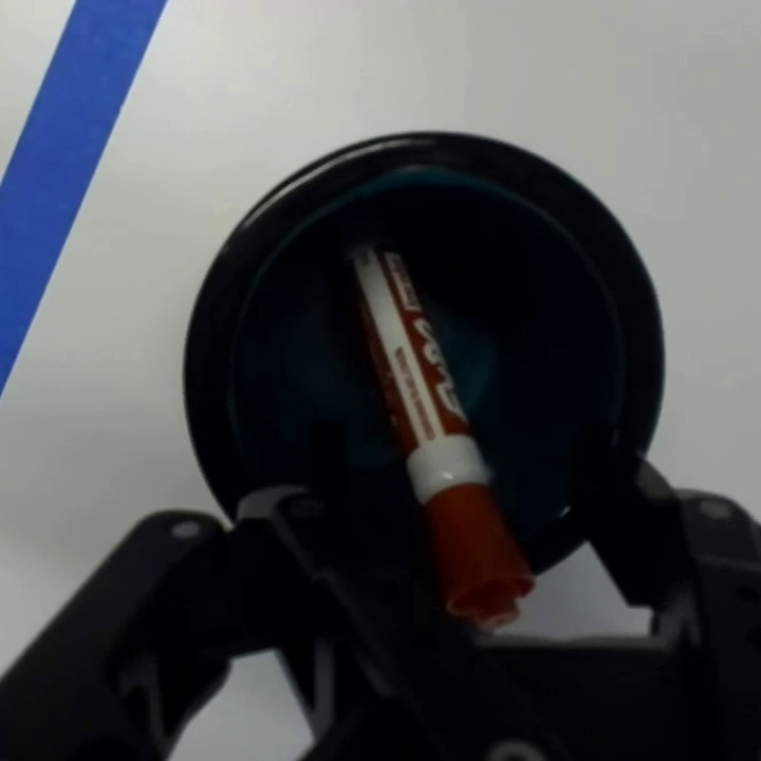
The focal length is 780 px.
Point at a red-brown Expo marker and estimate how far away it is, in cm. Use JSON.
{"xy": [479, 561], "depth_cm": 15.6}
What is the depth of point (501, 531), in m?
0.163
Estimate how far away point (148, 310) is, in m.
0.242
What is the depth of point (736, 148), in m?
0.253
